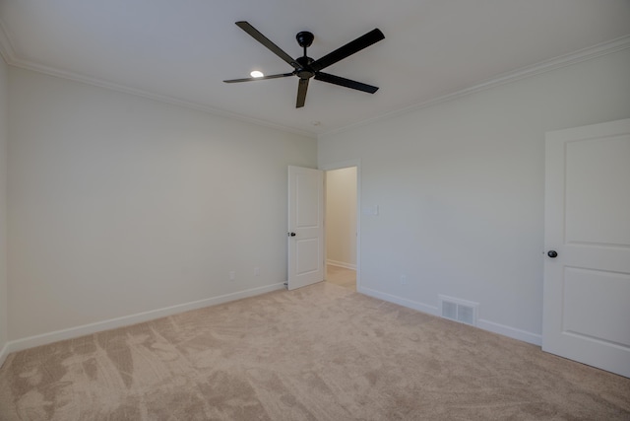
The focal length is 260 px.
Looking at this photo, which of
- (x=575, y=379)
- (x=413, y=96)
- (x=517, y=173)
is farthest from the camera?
(x=413, y=96)

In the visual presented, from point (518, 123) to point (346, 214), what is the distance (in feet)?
12.3

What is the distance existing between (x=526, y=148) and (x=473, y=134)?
52cm

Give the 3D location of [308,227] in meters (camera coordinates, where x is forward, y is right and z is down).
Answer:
(4.62, -0.11, 0.29)

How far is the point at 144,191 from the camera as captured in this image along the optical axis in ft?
10.2

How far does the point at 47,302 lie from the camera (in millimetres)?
2605

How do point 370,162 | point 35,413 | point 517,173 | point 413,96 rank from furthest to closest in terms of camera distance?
point 370,162
point 413,96
point 517,173
point 35,413

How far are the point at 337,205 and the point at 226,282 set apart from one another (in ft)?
10.6

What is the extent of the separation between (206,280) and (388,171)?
297 centimetres

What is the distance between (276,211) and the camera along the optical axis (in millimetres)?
4336

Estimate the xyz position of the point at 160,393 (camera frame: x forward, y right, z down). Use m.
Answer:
(1.91, -1.12, 1.33)

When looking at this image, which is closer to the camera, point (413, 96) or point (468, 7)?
point (468, 7)

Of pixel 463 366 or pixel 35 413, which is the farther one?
pixel 463 366

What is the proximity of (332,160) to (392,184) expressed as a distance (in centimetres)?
130

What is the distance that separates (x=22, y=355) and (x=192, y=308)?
1.50 m

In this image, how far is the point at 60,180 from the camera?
2.65 meters

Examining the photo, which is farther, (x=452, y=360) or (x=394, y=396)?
(x=452, y=360)

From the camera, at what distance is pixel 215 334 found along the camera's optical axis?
9.17 feet

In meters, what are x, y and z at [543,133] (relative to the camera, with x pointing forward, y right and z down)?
(2.51, 2.18, -0.73)

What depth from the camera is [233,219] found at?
3.86 meters

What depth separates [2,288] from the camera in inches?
91.2

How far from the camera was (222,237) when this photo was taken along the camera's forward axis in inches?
147

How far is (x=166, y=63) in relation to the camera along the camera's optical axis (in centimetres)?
250
